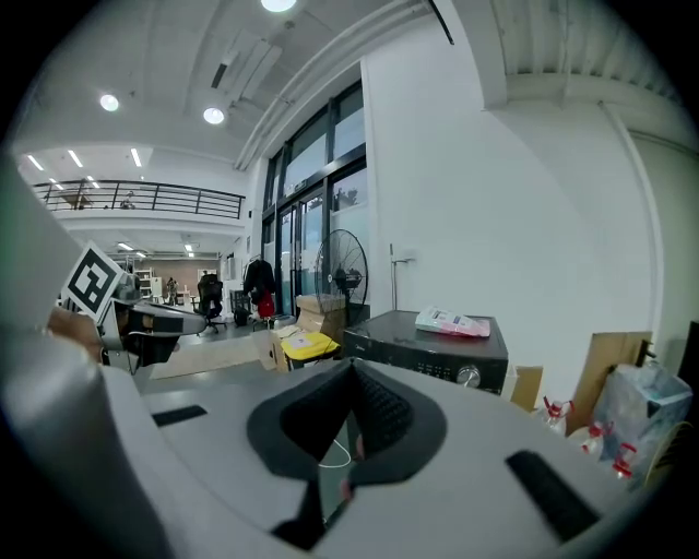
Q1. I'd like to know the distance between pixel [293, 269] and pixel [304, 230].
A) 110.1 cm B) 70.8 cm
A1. B)

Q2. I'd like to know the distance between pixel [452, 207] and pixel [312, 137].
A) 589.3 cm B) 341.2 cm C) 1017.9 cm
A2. B)

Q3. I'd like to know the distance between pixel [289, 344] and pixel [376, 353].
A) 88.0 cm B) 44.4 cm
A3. A)

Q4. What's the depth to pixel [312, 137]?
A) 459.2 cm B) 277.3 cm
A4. B)

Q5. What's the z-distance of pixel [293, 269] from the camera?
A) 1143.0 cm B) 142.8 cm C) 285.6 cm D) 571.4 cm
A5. C)

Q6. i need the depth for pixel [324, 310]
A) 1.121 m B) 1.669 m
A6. B)

